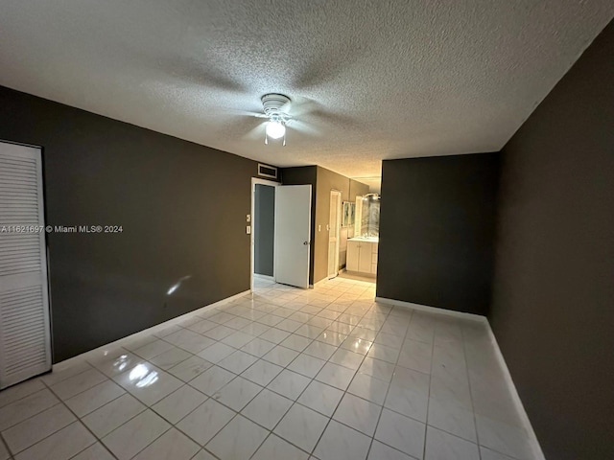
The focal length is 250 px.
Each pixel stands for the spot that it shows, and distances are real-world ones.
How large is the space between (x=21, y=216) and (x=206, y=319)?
84.6 inches

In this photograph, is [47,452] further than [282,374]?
No

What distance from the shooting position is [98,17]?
46.1 inches

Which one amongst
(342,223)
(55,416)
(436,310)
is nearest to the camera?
(55,416)

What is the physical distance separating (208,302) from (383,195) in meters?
3.25

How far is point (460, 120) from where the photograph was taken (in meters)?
2.31

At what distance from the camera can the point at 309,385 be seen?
212cm

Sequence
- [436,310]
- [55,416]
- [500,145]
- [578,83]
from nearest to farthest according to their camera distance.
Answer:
[578,83] → [55,416] → [500,145] → [436,310]

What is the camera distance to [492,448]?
62.9 inches

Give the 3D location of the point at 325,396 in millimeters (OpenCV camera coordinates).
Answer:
(153, 1361, 2006)

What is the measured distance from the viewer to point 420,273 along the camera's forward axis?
3.91m

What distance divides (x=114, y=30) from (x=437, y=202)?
3.93 metres

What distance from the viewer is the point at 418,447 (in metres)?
1.59

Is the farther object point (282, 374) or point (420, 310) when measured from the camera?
point (420, 310)

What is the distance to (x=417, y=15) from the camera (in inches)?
44.0

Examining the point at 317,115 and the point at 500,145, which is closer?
the point at 317,115

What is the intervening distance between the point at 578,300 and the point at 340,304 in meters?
3.05

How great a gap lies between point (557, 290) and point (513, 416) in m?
1.08

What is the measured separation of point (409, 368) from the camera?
2404 mm

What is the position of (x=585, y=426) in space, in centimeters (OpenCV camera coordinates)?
(129, 91, 113)

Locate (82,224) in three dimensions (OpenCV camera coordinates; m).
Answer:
(-2.14, -0.05, 2.34)

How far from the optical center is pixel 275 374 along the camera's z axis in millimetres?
2266

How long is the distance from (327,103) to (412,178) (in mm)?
2434
